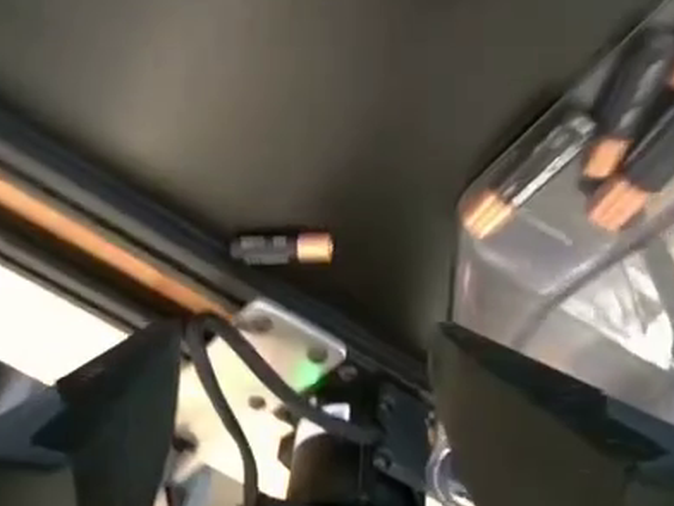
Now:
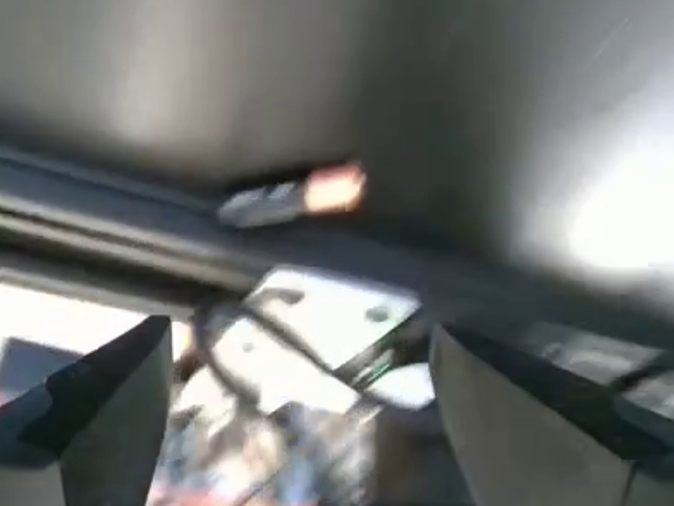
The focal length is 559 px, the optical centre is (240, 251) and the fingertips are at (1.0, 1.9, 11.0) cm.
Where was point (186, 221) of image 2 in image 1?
[202, 250]
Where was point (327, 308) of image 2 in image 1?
[284, 341]
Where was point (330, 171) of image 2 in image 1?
[314, 235]
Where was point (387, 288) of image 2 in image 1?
[330, 335]
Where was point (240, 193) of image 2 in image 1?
[248, 237]
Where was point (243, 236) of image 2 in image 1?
[240, 271]
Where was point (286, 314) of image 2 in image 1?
[254, 339]
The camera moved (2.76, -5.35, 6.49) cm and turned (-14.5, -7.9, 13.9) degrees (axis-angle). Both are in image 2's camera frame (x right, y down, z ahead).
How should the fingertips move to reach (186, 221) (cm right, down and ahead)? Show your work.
In image 1: (202, 250)
Lens distortion: small
With the camera's turn undone = (202, 250) rotated by (14.5, 7.9, -13.9) degrees = (262, 107)
Disparity in y = 107 - 221 = -114 px
Pixels from centre = 107 - 251 = -144 px
Depth = (focal length * move down - pixels from centre * move ahead) / disparity = (559 * (-5.35) - (-144) * 6.49) / (-114) = (-2990.65 - (-934.56)) / (-114) = -2056.09 / (-114) = 18.0 cm
Right of the camera = (x - centre x) * depth / focal length = (186 - 240) * 18.0 / 559 = -1.7 cm
Down from the camera = (y - centre y) * depth / focal length = (221 - 251) * 18.0 / 559 = -1.0 cm
From the fingertips = (right, down, depth) - fingertips = (-1.7, -1.0, 18.0) - (1.0, 1.9, 11.0) = (-2.7, -2.9, 7.0) cm
Between the fingers? no
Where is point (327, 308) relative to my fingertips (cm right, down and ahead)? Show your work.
In image 1: (284, 341)
Lens distortion: small
With the camera's turn undone = (284, 341) rotated by (14.5, 7.9, -13.9) degrees = (366, 177)
Disparity in y = 177 - 308 = -131 px
Pixels from centre = 177 - 251 = -74 px
Depth = (focal length * move down - pixels from centre * move ahead) / disparity = (559 * (-5.35) - (-74) * 6.49) / (-131) = (-2990.65 - (-480.26)) / (-131) = -2510.39 / (-131) = 19.2 cm
Right of the camera = (x - centre x) * depth / focal length = (327 - 240) * 19.2 / 559 = 3.0 cm
Down from the camera = (y - centre y) * depth / focal length = (308 - 251) * 19.2 / 559 = 2.0 cm
From the fingertips = (right, down, depth) - fingertips = (3.0, 2.0, 19.2) - (1.0, 1.9, 11.0) = (2.0, 0.1, 8.2) cm
Between the fingers? no
